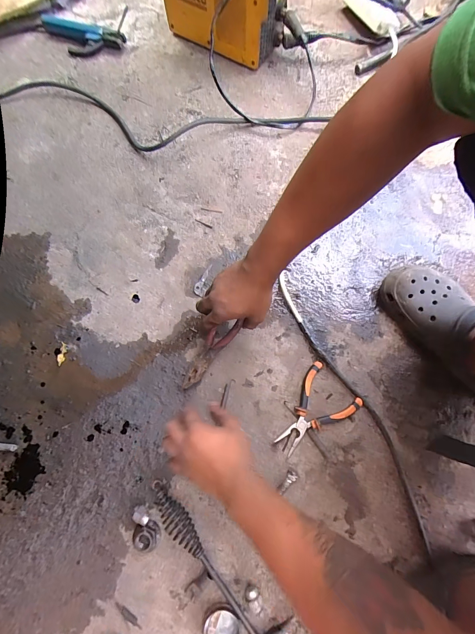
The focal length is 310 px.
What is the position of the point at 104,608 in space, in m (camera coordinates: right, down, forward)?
(-0.188, 0.411, 0.431)

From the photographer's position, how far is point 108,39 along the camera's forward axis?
26.90 inches

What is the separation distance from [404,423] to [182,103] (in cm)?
77.0

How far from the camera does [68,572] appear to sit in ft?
1.46

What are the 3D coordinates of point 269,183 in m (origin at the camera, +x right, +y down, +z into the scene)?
(0.064, -0.268, 0.613)

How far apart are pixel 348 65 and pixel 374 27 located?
73 mm

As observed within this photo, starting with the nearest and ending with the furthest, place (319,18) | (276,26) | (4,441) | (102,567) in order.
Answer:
(102,567)
(4,441)
(276,26)
(319,18)

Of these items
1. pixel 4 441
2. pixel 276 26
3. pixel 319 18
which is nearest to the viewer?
pixel 4 441

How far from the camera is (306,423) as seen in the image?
47.9cm

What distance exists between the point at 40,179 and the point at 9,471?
1.765 feet

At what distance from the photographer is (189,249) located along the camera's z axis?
0.58 meters

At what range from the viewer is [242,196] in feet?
2.00

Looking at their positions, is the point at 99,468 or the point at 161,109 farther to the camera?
the point at 161,109

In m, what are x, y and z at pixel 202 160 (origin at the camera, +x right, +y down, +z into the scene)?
(-0.071, -0.320, 0.625)

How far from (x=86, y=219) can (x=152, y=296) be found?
0.686 feet

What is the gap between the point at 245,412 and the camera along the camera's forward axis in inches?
19.59

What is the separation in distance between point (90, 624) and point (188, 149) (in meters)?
0.81

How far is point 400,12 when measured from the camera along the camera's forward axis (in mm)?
668

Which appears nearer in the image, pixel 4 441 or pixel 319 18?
pixel 4 441

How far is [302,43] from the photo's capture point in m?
0.65

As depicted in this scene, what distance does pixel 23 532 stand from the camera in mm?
457

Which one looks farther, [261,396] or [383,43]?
[383,43]

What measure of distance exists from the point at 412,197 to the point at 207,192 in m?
0.40
